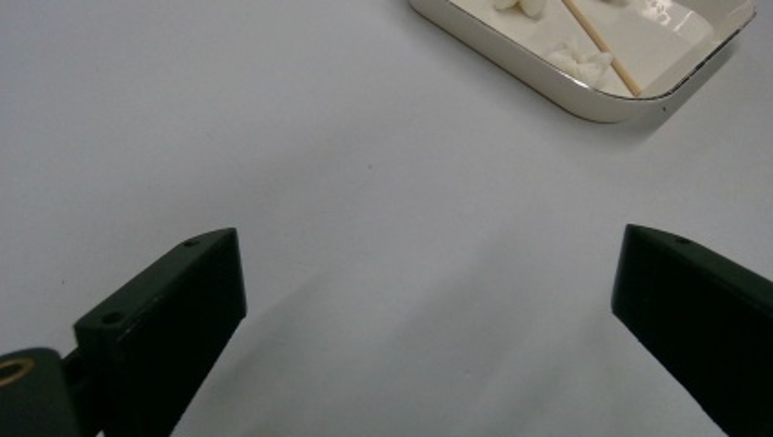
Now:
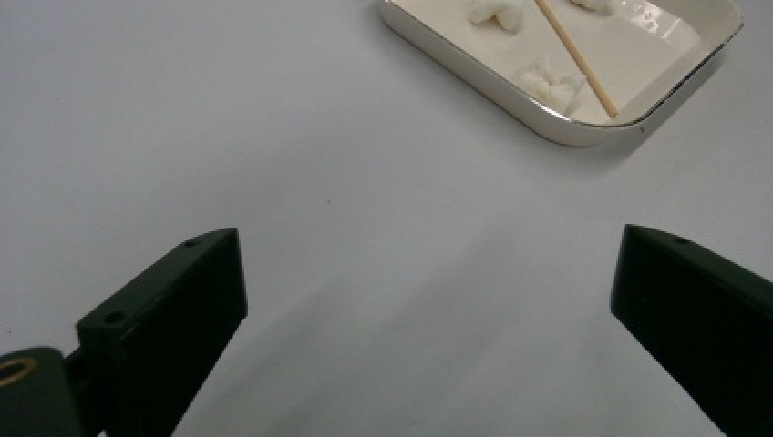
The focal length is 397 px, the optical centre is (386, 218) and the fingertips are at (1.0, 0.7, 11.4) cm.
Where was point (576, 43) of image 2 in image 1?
[597, 29]
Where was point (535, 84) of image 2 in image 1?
[563, 62]
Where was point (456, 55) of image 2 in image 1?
[488, 34]
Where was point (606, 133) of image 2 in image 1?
[633, 109]
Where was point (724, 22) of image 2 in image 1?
[736, 13]
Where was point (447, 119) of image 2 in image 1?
[478, 95]
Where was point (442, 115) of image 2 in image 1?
[473, 92]
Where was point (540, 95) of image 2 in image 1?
[569, 72]
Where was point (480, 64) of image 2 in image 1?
[511, 41]
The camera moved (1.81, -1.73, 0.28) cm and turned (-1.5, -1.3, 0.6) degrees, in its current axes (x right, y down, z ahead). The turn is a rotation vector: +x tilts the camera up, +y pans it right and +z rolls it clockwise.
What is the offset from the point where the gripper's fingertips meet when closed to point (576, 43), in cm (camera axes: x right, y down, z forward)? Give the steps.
In image 1: (597, 29)
Lens distortion: small
Corrected for the turn = (597, 29) rotated by (1.5, 1.3, -0.6) degrees = (609, 11)
Parallax in x = 609 - 576 = 33 px
Pixels from centre = 609 - 386 = 223 px
Depth = (focal length × move right - pixels from centre × move ahead) / parallax = (397 × 1.81 - 223 × 0.28) / 33 = (718.57 - 62.44) / 33 = 656.13 / 33 = 19.9 cm
Right of the camera = (x - centre x) × depth / focal length = (576 - 386) × 19.9 / 397 = 9.5 cm
Down from the camera = (y - centre y) × depth / focal length = (43 - 218) × 19.9 / 397 = -8.8 cm
From the fingertips = (right, down, depth) - fingertips = (9.5, -8.8, 19.9) - (1.0, 0.7, 11.4) = (8.5, -9.5, 8.5) cm
Between the fingers? no
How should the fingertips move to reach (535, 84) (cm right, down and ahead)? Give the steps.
In image 1: (563, 62)
Lens distortion: small
Corrected for the turn = (563, 62) rotated by (1.5, 1.3, -0.6) degrees = (574, 46)
Parallax in x = 574 - 535 = 39 px
Pixels from centre = 574 - 386 = 188 px
Depth = (focal length × move right - pixels from centre × move ahead) / parallax = (397 × 1.81 - 188 × 0.28) / 39 = (718.57 - 52.64) / 39 = 665.93 / 39 = 17.1 cm
Right of the camera = (x - centre x) × depth / focal length = (535 - 386) × 17.1 / 397 = 6.4 cm
Down from the camera = (y - centre y) × depth / focal length = (84 - 218) × 17.1 / 397 = -5.8 cm
From the fingertips = (right, down, depth) - fingertips = (6.4, -5.8, 17.1) - (1.0, 0.7, 11.4) = (5.4, -6.5, 5.7) cm
Between the fingers? no
